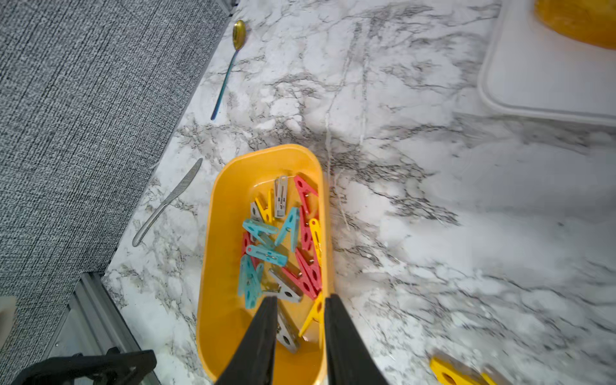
Would the hand remain short of the teal clothespin near [257, 252] following a 260 mm forward move along its axis? Return JSON.
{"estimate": false}

According to the camera on the gripper, do we move up or down to point at the white tray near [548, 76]? Return JSON.
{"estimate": "up"}

In this wrist-cam shot, is the yellow clothespin near [266, 211] on the left or the right side of the fingers? Return JSON.
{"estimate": "left"}

Find the left/right offset of the white tray relative to the tips of the gripper. Measure in millimeters. Return JSON. Positive means right.
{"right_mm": 254}

The grey clothespin near [281, 182] sideways from the fingers: how far in millimeters? Return JSON. Use signs: + is right.
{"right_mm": -31}

